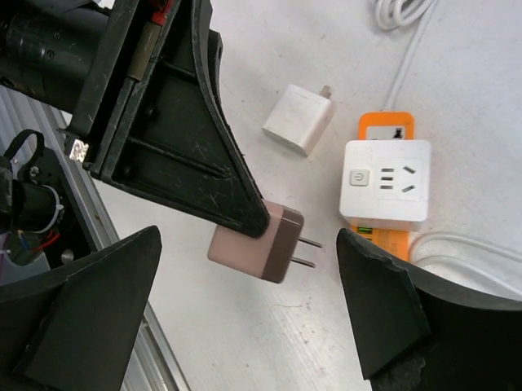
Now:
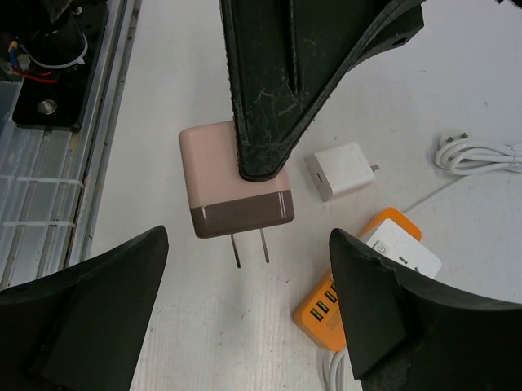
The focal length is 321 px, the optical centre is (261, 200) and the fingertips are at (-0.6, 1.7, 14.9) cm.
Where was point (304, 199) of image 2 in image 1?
[290, 168]
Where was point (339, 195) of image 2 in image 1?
[312, 142]
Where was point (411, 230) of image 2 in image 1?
[399, 120]
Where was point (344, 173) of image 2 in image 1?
[299, 121]
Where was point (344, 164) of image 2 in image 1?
[293, 113]
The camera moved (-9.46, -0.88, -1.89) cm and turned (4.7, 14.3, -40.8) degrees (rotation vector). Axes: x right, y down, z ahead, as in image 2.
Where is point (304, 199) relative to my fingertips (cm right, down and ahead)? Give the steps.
Match in image 1: (290, 168)
Lens distortion: small
Without the rotation = (290, 168) rotated by (-4.7, -14.3, 40.8) degrees = (221, 192)
Disparity in x = 221 - 304 = -83 px
Pixels from centre = 221 - 261 = -40 px
Depth = (focal length * move right - pixels from centre * move ahead) / disparity = (321 * (-9.46) - (-40) * (-1.89)) / (-83) = (-3036.66 - 75.6) / (-83) = -3112.26 / (-83) = 37.5 cm
Right of the camera = (x - centre x) * depth / focal length = (304 - 261) * 37.5 / 321 = 5.0 cm
Down from the camera = (y - centre y) * depth / focal length = (199 - 200) * 37.5 / 321 = -0.1 cm
Offset = (right, down, depth) - fingertips = (5.0, -0.1, 37.5) - (-0.6, 1.7, 14.9) = (5.6, -1.8, 22.6) cm
Between the fingers? no
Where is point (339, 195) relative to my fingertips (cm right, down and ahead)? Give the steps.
Match in image 1: (312, 142)
Lens distortion: small
Without the rotation = (312, 142) rotated by (-4.7, -14.3, 40.8) degrees = (254, 187)
Disparity in x = 254 - 339 = -85 px
Pixels from centre = 254 - 261 = -7 px
Depth = (focal length * move right - pixels from centre * move ahead) / disparity = (321 * (-9.46) - (-7) * (-1.89)) / (-85) = (-3036.66 - 13.23) / (-85) = -3049.89 / (-85) = 35.9 cm
Right of the camera = (x - centre x) * depth / focal length = (339 - 261) * 35.9 / 321 = 8.7 cm
Down from the camera = (y - centre y) * depth / focal length = (195 - 200) * 35.9 / 321 = -0.6 cm
Offset = (right, down, depth) - fingertips = (8.7, -0.6, 35.9) - (-0.6, 1.7, 14.9) = (9.3, -2.3, 21.0) cm
Between the fingers? no
